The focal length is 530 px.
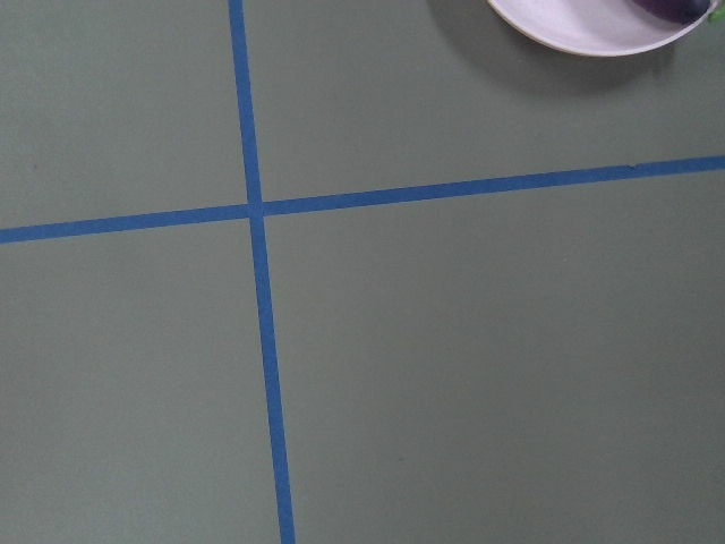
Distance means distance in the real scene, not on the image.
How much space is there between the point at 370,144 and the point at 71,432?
293 mm

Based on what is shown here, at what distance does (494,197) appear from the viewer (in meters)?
0.373

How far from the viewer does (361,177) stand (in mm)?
373

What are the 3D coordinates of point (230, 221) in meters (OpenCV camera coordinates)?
(-0.093, -0.037, 0.372)

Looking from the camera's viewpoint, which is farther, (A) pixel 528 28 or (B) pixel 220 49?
(B) pixel 220 49

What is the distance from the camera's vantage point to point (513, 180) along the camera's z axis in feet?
1.224

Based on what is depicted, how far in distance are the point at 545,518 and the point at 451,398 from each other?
0.349ft

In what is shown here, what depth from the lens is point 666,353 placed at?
37.0 centimetres

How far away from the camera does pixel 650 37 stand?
355 millimetres

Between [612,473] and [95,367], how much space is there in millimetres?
371

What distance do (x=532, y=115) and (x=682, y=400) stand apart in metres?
0.228

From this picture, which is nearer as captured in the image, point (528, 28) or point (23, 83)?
point (528, 28)

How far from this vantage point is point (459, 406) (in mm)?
369

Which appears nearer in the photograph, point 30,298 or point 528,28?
point 528,28

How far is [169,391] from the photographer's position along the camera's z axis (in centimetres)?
37.0

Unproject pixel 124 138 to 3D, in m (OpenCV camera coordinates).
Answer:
(-0.170, -0.096, 0.374)

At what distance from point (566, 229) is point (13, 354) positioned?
0.402 metres

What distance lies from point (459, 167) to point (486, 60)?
7.9 cm

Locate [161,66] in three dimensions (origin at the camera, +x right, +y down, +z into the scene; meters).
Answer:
(-0.144, -0.148, 0.375)

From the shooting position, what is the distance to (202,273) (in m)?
0.372

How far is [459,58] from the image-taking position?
14.76 inches
